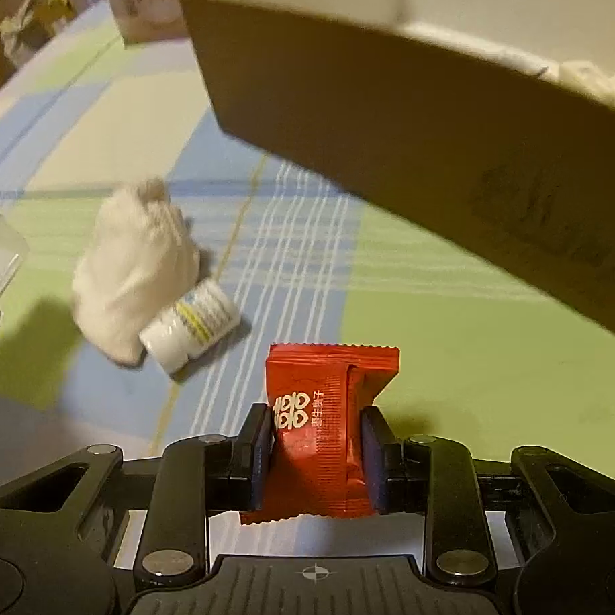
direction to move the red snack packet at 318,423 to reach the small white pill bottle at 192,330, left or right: left
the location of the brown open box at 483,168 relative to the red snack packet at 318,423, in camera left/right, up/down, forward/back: 8 centimetres to the right, 9 centimetres up and 8 centimetres forward
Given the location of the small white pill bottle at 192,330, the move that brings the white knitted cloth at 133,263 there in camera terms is 3 centimetres to the right, 3 centimetres down and 1 centimetre back.
